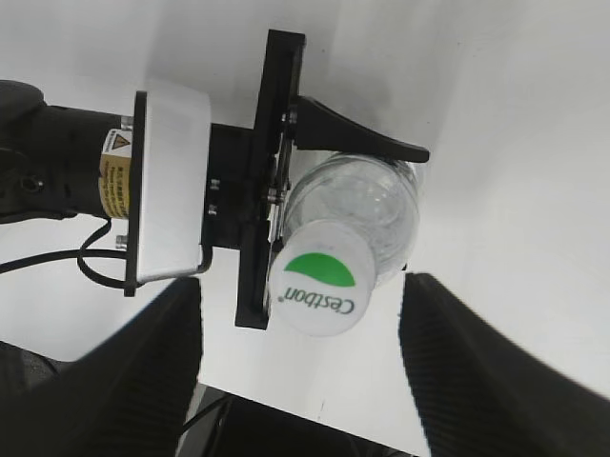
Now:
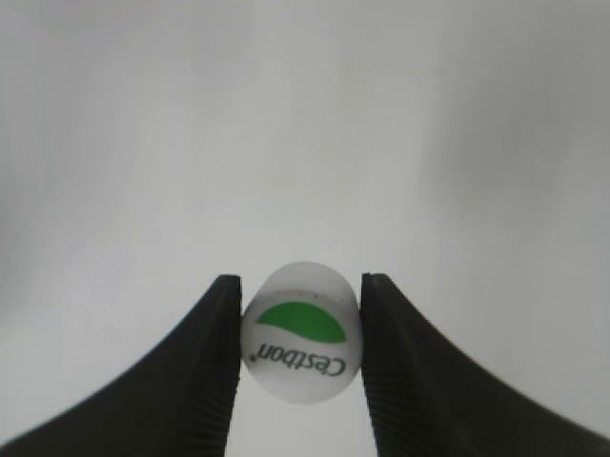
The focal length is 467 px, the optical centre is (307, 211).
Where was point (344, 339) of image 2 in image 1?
moved
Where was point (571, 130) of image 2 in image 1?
out of view
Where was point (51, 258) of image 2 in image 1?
[584, 171]
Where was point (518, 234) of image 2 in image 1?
out of view
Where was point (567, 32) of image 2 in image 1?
out of view
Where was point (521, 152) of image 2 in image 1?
out of view
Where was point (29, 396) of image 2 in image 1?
[519, 273]
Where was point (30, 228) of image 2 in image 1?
[576, 146]
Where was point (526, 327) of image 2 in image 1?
out of view
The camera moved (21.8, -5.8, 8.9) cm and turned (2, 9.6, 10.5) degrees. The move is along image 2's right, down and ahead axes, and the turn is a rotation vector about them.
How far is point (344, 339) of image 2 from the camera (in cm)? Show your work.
Same point in image 1: it moved, so can't triangulate
Estimated depth ~ 11.1 cm
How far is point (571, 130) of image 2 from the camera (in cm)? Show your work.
Same point in image 1: out of view, so can't triangulate
Estimated depth ~ 18.1 cm
